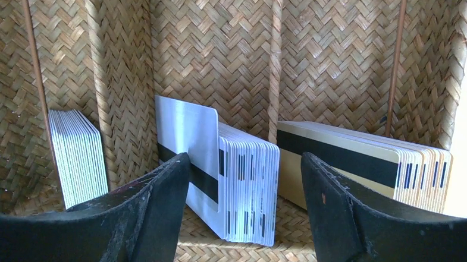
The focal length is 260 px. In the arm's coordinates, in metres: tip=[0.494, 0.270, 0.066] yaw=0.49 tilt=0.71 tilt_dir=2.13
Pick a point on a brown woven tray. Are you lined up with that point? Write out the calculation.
Brown woven tray: at (215, 42)
Going straight down, the gripper lands at: (245, 156)
Error right in the image ~ -0.024 m
Error up in the image ~ 0.068 m
Image right, in the arm's axes = (cos(yaw), sin(yaw)) = (cos(0.49), sin(0.49)) = (0.882, 0.471)
Image up, in the arm's axes = (-sin(yaw), cos(yaw)) = (-0.471, 0.882)
Move = error right * image right + error up * image up = -0.024 * (0.882, 0.471) + 0.068 * (-0.471, 0.882) = (-0.053, 0.049) m
New position = tip + move = (0.494, 0.270) + (-0.053, 0.049) = (0.441, 0.319) m
Length of the move = sqrt((-0.053)**2 + 0.049**2) = 0.072 m
Lined up (within 0.02 m)? 0.072 >= 0.02, so no
